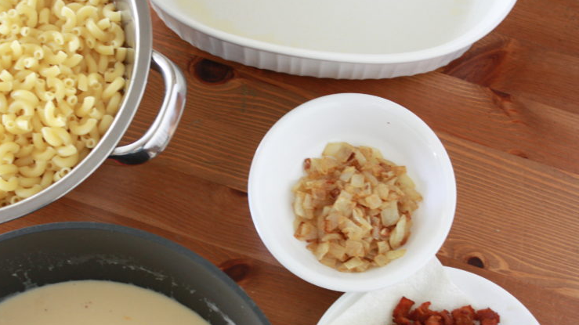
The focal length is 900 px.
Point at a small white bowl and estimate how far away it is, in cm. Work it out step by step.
Location: (354, 131)
Edge pixels: (248, 178), (455, 185)
Apparent size = √((455 − 248)² + (185 − 178)²) = 207 px
Real size ≈ 16.1 cm
Distance from the camera = focal length × real size / apparent size = 900 × 16.1 / 207 = 70.0 cm
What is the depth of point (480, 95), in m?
0.74
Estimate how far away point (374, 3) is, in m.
0.74
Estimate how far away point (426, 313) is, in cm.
68.3
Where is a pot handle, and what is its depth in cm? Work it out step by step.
Location: (162, 118)
Edge pixels: (136, 164), (179, 68)
Apparent size = √((179 − 136)² + (164 − 68)²) = 105 px
Real size ≈ 7.4 cm
Distance from the camera = focal length × real size / apparent size = 900 × 7.4 / 105 = 63.4 cm
